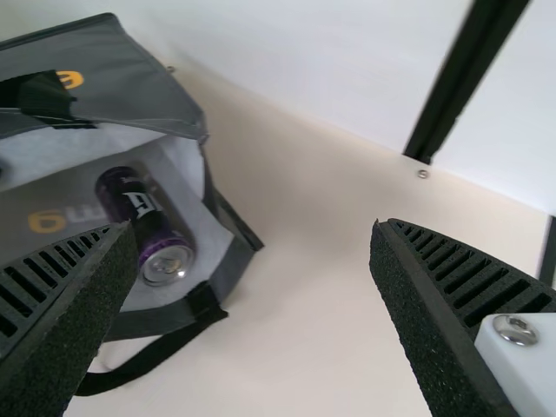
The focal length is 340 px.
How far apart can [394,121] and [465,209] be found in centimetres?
14.4

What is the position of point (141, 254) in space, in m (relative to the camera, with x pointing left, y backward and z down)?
(0.131, -0.325, 0.045)

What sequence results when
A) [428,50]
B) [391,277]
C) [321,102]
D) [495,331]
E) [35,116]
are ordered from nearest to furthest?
[495,331], [391,277], [35,116], [428,50], [321,102]

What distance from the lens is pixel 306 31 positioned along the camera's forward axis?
0.40m

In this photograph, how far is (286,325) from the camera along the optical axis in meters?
0.37

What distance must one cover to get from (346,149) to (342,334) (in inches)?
9.75

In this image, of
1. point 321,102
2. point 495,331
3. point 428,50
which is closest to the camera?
point 495,331

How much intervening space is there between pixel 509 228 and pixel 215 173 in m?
0.38

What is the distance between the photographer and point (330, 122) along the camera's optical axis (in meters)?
0.50

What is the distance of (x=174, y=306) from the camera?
0.33 metres

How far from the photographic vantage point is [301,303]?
0.38m

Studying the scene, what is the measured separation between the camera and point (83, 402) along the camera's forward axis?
33.8cm

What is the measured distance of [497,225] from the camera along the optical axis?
0.42 metres

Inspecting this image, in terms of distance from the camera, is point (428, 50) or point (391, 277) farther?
point (428, 50)

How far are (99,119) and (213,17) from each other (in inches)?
12.59

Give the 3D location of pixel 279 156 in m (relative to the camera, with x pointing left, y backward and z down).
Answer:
(-0.001, -0.479, -0.072)

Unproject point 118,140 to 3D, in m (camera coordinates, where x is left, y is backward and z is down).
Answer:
(0.117, -0.248, -0.049)

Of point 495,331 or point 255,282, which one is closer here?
point 495,331

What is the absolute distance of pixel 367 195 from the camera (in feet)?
1.46

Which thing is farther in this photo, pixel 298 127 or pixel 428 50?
pixel 298 127

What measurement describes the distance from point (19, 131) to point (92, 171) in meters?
0.22

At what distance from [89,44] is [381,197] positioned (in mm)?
373

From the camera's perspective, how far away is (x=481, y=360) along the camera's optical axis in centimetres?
6.0
